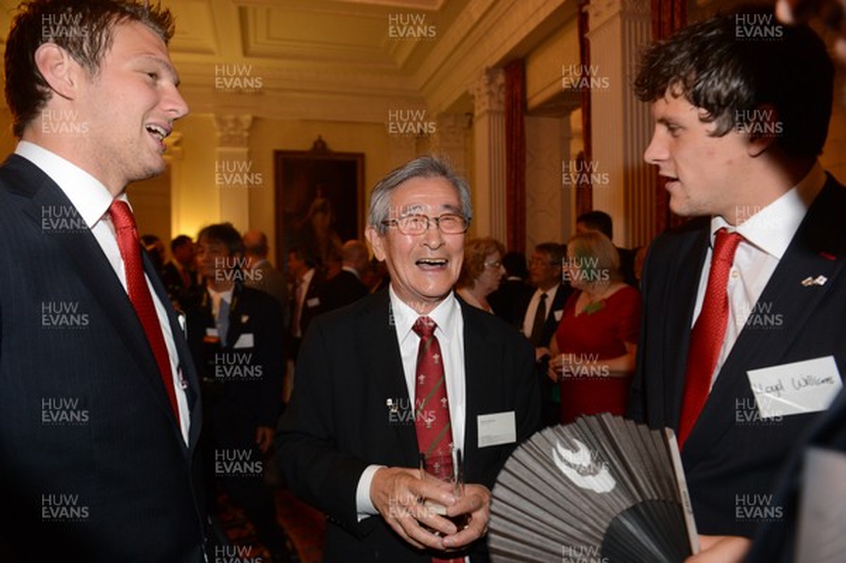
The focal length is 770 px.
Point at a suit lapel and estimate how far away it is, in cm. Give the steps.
Pixel: (103, 287)
Endpoints: (33, 165), (182, 442)
Size in the image = sqrt((182 - 33)**2 + (442 - 165)**2) = 315 px
Real size ~ 36.6 cm
Depth = focal length * real size / size in the image = 770 * 36.6 / 315 = 89.5 cm
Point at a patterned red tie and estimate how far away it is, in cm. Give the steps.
Pixel: (707, 333)
Endpoints: (681, 446), (729, 234)
Size in the image = sqrt((729 - 681)**2 + (446 - 234)**2) = 217 px
Real size ~ 26.8 cm
Depth = focal length * real size / size in the image = 770 * 26.8 / 217 = 95.1 cm
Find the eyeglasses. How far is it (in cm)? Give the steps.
Pixel: (425, 222)
Endpoints: (382, 223), (468, 223)
Size in the image = 468 - 382 = 86 px
Real size ~ 13.2 cm
Depth = focal length * real size / size in the image = 770 * 13.2 / 86 = 118.2 cm
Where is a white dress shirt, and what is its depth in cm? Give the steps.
Pixel: (107, 240)
Endpoints: (26, 141), (186, 440)
Size in the image = sqrt((186 - 26)**2 + (440 - 141)**2) = 339 px
Real size ~ 41.7 cm
Depth = focal length * real size / size in the image = 770 * 41.7 / 339 = 94.7 cm
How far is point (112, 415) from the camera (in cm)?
87.2
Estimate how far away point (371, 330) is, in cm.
116.2
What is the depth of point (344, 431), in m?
1.117
